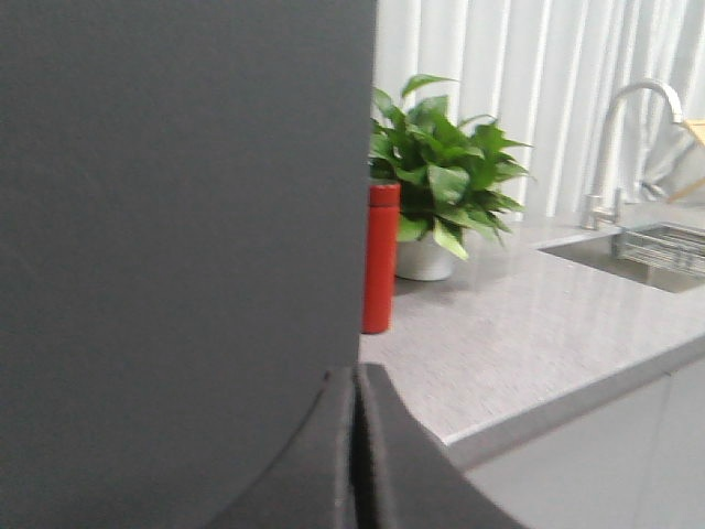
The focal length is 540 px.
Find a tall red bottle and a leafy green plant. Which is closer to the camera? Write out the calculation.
Tall red bottle: at (380, 259), depth ≈ 79.1 cm
Leafy green plant: at (441, 176), depth ≈ 90.9 cm
Compare the depths: 79.1 < 90.9
Answer: tall red bottle
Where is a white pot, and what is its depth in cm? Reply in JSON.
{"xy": [424, 260], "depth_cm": 102.0}
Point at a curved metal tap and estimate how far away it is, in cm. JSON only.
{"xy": [605, 158], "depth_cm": 152.4}
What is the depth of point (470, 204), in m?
0.985
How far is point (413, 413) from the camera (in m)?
0.629
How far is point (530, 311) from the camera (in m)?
0.935
